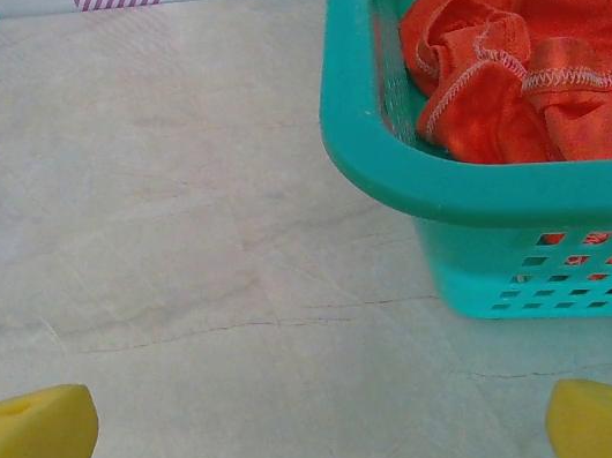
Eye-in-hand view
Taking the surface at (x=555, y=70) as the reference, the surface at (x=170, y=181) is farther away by 8.3 cm.
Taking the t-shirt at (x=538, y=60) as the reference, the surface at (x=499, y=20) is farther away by 7.5 cm.
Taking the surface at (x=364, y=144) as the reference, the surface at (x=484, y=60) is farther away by 11.4 cm.
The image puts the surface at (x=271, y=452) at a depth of 15.6 cm.
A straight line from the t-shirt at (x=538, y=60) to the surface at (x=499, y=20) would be 9.2 cm long.
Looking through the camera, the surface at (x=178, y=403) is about 17.2 cm away.
